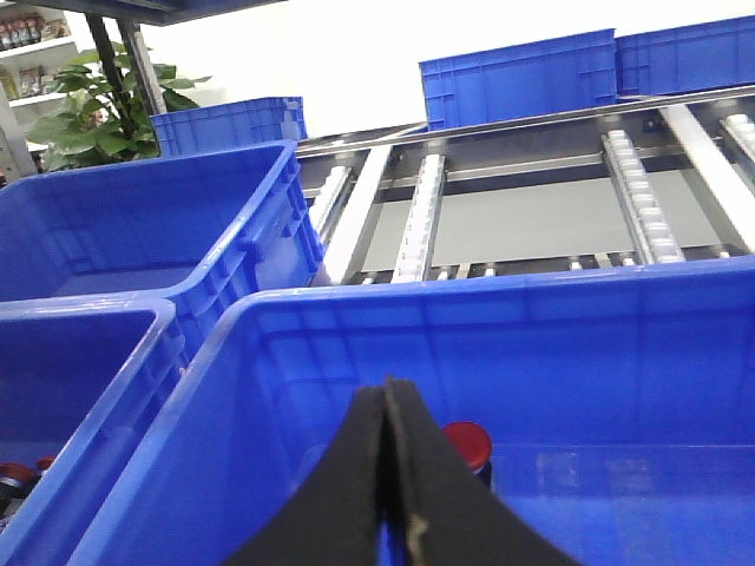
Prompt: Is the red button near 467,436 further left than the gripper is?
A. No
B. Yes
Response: A

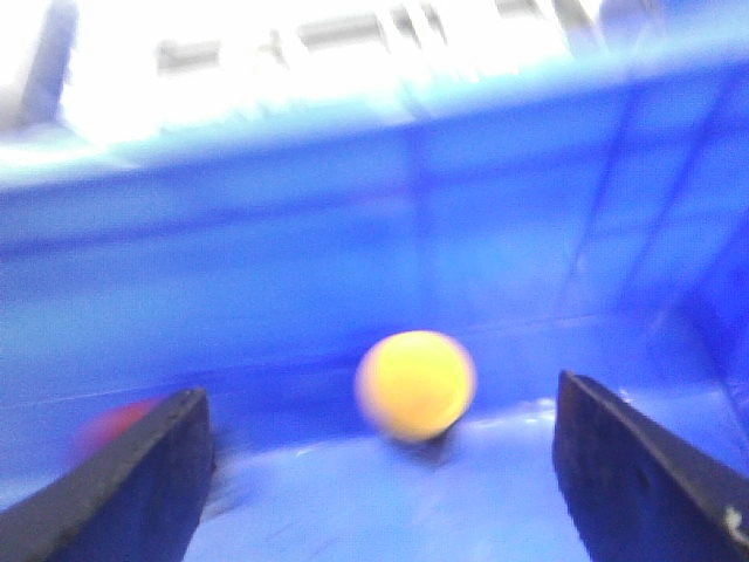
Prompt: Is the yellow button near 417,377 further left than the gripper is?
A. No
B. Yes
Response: A

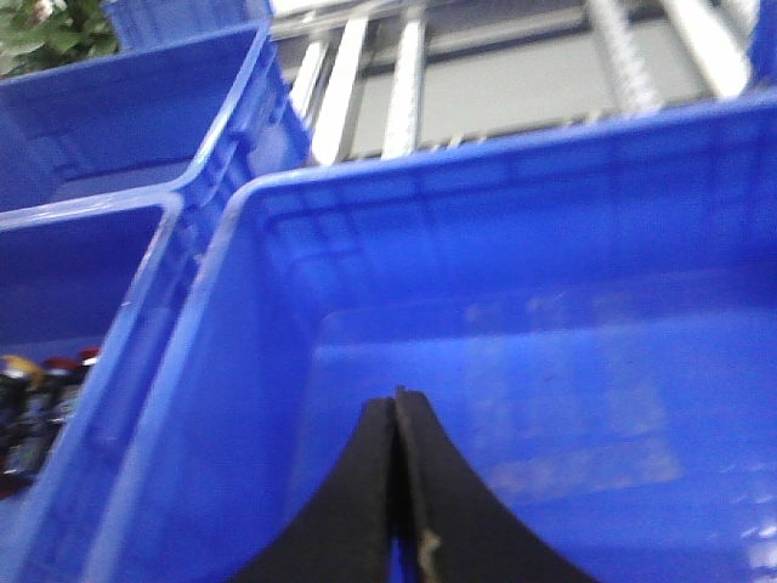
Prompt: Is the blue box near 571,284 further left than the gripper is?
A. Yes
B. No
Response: B

